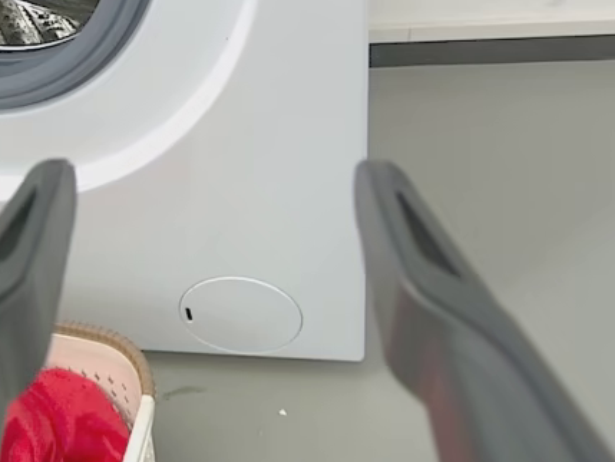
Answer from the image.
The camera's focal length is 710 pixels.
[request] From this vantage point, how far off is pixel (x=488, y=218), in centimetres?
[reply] 89.5 cm
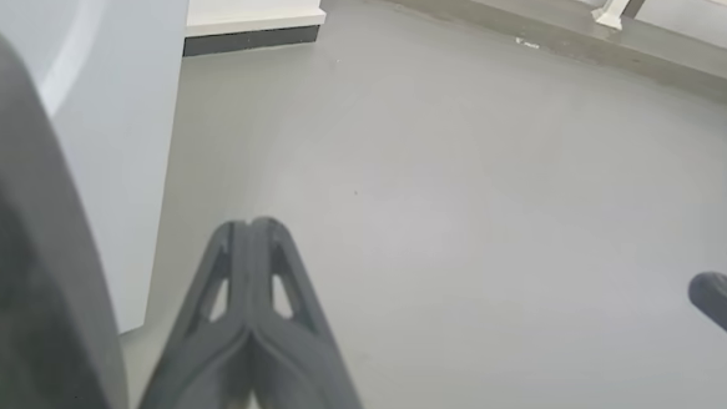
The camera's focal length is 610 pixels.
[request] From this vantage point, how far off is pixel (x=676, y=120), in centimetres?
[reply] 156.6 cm
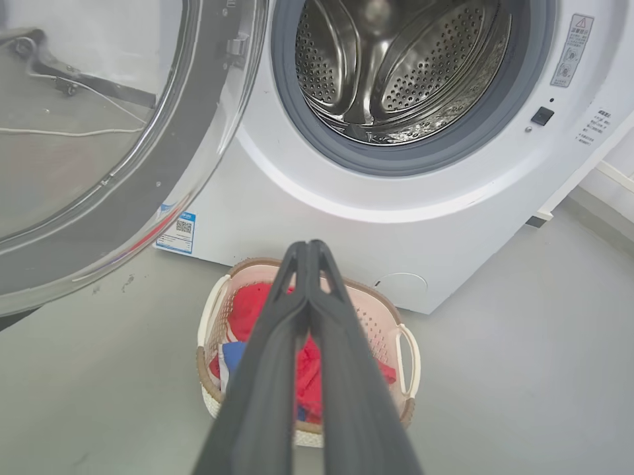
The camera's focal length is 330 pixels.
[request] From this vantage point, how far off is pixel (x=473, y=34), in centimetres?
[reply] 66.4 cm
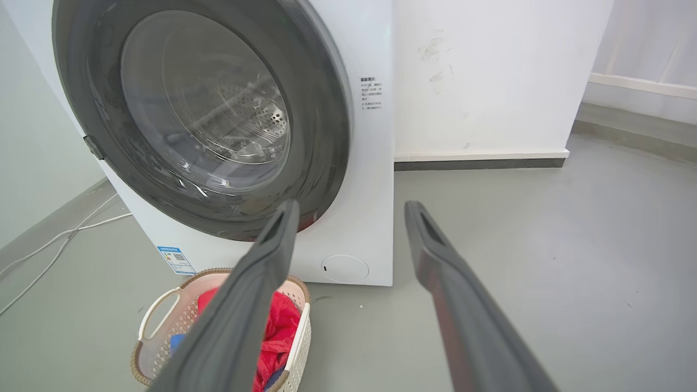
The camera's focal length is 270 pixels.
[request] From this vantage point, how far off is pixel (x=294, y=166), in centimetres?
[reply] 43.9 cm
